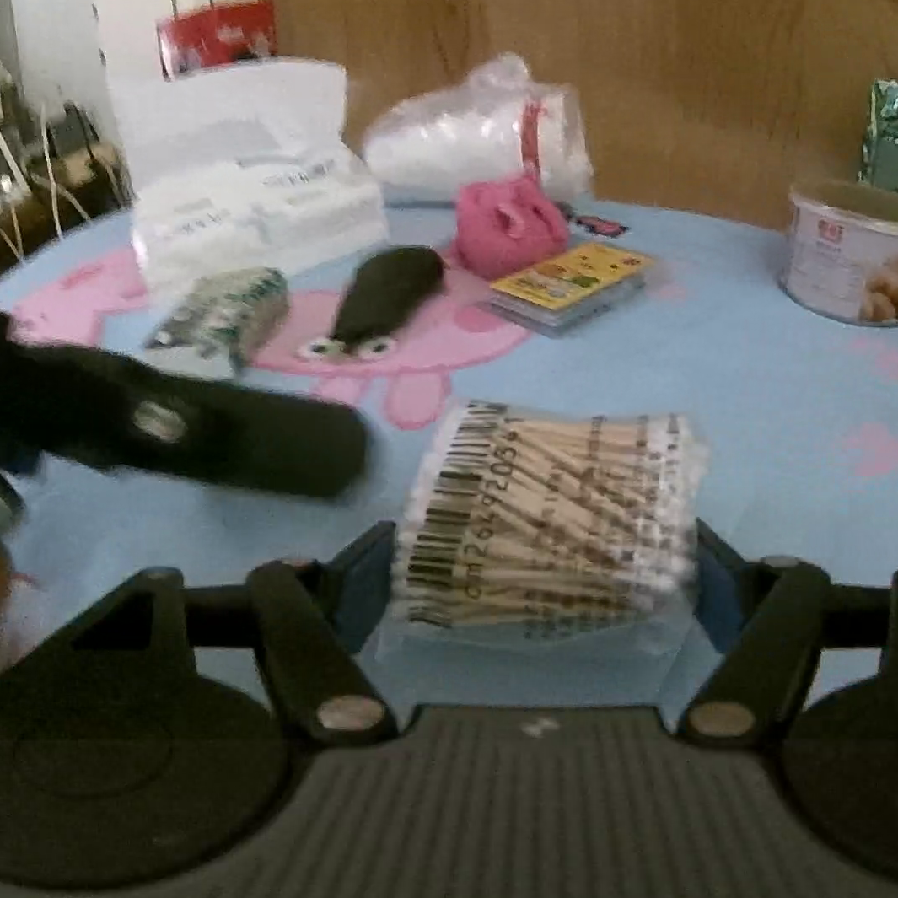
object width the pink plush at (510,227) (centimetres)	5.6
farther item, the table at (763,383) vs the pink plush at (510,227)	pink plush
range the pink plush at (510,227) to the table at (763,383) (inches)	5.7
